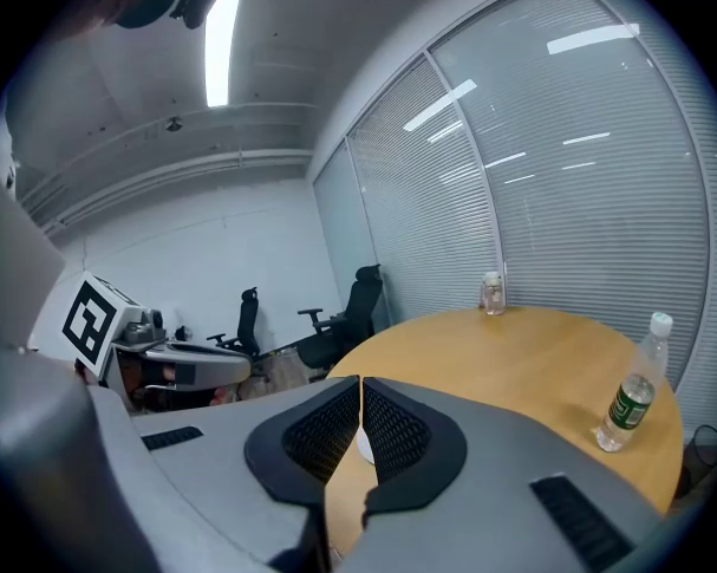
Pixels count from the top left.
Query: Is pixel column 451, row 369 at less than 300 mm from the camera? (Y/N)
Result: N
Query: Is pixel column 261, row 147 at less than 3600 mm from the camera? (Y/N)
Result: Y
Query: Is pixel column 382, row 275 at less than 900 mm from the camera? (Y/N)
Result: N
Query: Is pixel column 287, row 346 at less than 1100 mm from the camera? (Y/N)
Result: N
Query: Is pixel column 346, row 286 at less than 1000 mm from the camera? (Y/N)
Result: N
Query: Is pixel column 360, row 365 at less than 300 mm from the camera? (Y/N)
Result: N
